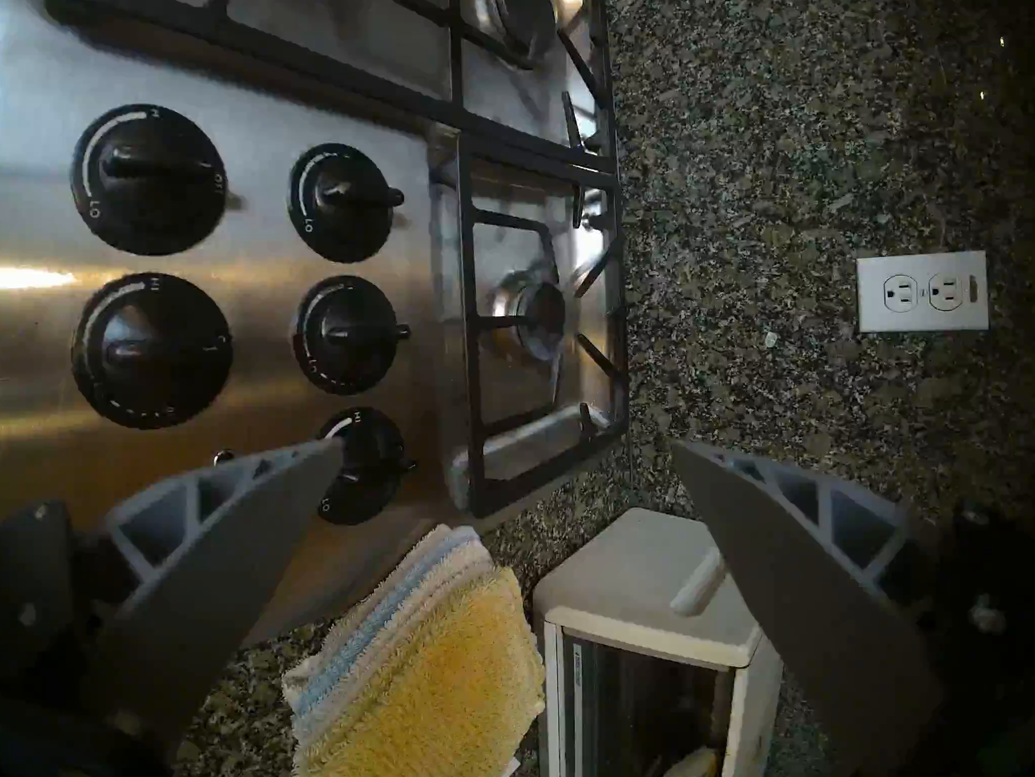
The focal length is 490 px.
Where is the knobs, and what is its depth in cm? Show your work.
Position in the image: (151, 177)
Edge pixels: (72, 162), (226, 199)
Size in pixels = sqrt((226 - 72)**2 + (199 - 162)**2) = 158 px
True size ~ 6.8 cm
Distance = focal length * true size / size in pixels = 490 * 6.8 / 158 = 21.1 cm
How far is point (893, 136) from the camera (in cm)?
39.9
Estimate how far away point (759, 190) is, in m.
0.481
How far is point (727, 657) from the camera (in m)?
0.319
